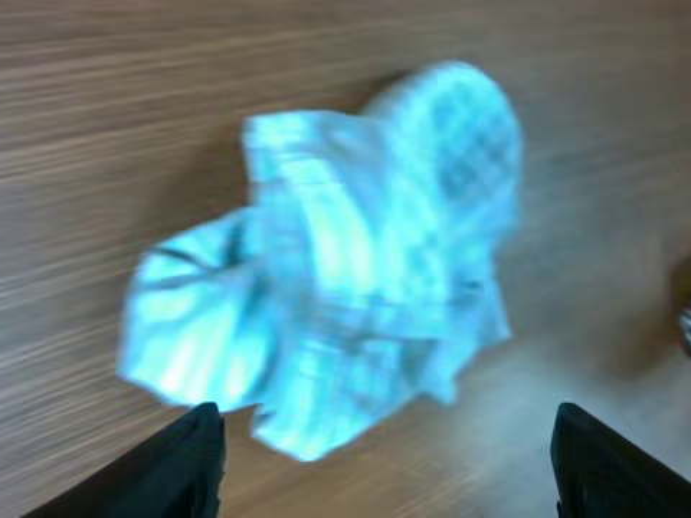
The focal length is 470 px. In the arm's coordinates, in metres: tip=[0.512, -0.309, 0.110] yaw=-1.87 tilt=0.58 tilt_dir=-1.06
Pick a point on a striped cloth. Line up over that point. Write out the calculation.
Striped cloth: at (315, 310)
Spot straight below the gripper: (300, 344)
Gap right in the picture ≈ 0.004 m
Gap up in the picture ≈ 0.013 m
Picture right, in the arm's axes = (cos(yaw), sin(yaw)) = (cos(-1.87), sin(-1.87)) = (-0.295, -0.956)
Picture up, in the arm's axes = (-sin(yaw), cos(yaw)) = (0.956, -0.295)
Move = gap right × picture right + gap up × picture up = 0.004 × (-0.295, -0.956) + 0.013 × (0.956, -0.295) = (0.011, -0.008) m
New position = tip + move = (0.512, -0.309) + (0.011, -0.008) = (0.523, -0.317) m
Distance to move = √(0.011² + (-0.008)²) = 0.014 m
Lined up already (within 0.02 m)? 0.014 < 0.02, so yes
